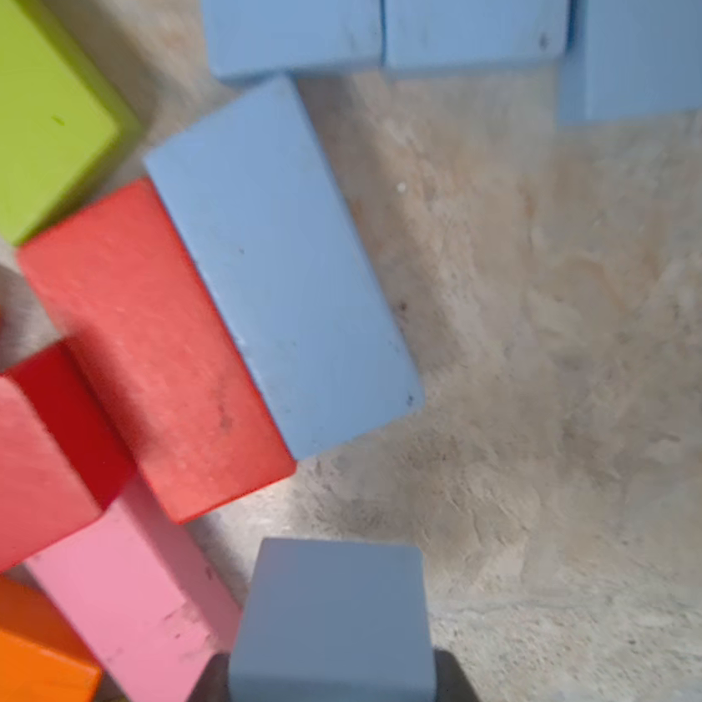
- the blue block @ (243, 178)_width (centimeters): 2.9
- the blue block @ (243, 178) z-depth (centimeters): 9.8
